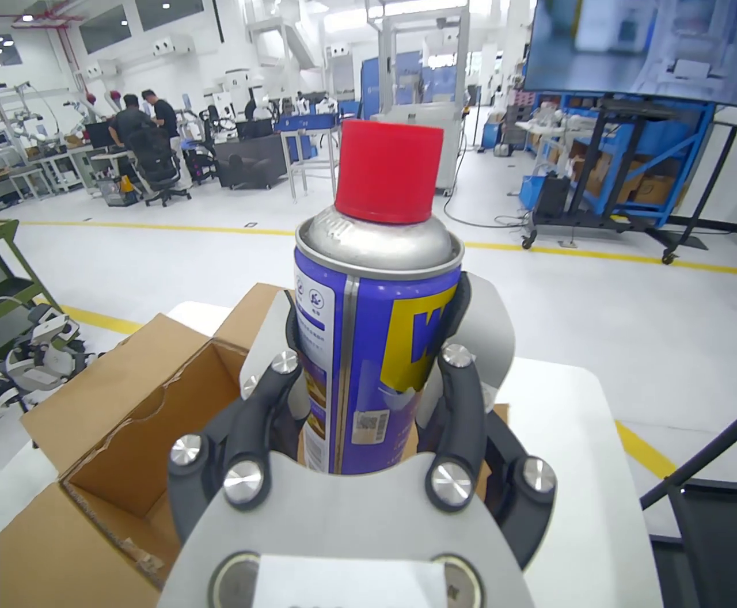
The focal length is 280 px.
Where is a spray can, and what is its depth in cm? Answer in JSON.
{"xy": [377, 266], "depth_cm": 8.3}
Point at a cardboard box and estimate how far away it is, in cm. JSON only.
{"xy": [95, 539], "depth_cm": 21.9}
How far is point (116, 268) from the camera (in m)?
2.24
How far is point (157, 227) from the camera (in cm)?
292.9
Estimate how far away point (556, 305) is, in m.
1.57
